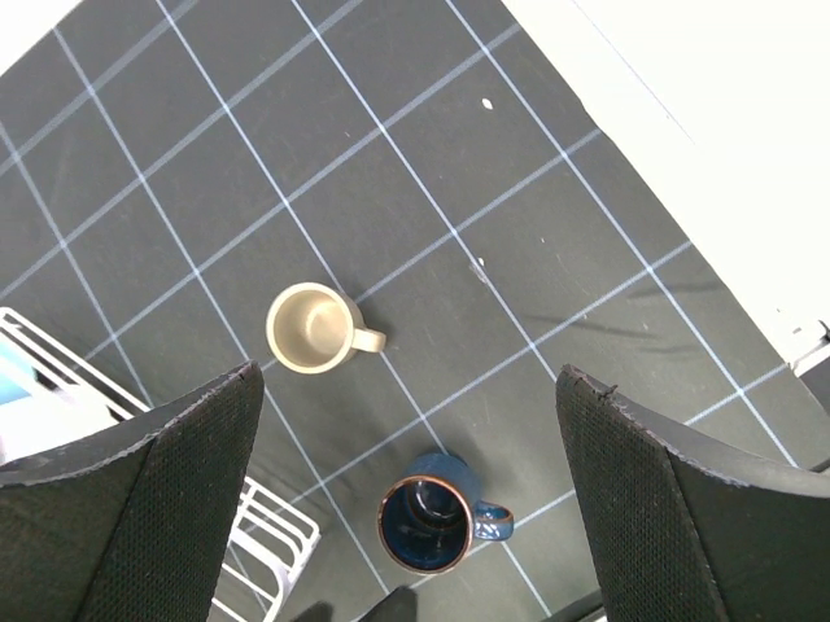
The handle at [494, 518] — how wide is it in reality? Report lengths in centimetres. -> 2.5cm
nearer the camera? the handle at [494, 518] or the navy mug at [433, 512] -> The handle
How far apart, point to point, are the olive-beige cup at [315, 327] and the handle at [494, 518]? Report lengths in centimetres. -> 20.3cm
